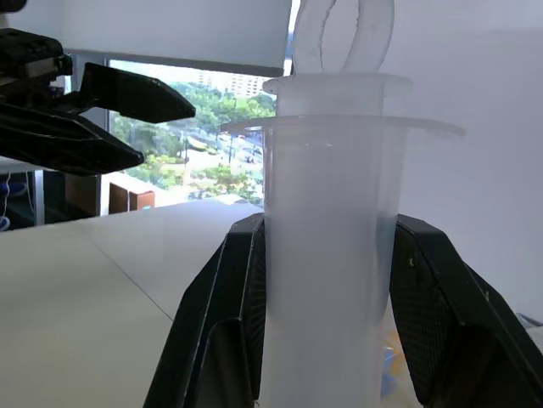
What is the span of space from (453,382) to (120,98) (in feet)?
0.703

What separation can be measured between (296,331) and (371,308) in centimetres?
2.0

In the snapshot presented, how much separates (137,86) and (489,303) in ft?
0.673

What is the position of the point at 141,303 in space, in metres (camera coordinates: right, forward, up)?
(-0.161, 0.432, -0.130)

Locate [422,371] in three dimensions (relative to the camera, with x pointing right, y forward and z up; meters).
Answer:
(0.032, 0.068, -0.035)

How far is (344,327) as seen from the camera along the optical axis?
0.277ft

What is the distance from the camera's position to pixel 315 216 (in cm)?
7.8

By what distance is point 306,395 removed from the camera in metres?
0.090

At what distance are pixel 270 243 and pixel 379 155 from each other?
0.110ft

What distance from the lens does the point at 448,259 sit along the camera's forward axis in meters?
0.067

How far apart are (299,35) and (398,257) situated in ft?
0.191

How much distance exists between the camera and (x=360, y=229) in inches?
3.07

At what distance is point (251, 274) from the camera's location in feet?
0.231

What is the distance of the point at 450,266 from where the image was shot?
6.6 cm

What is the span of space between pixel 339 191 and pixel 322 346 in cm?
4.1

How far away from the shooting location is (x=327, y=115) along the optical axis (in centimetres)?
7.2

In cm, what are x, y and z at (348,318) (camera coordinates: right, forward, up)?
(2.0, 8.3, -2.9)

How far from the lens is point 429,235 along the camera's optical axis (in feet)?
0.243
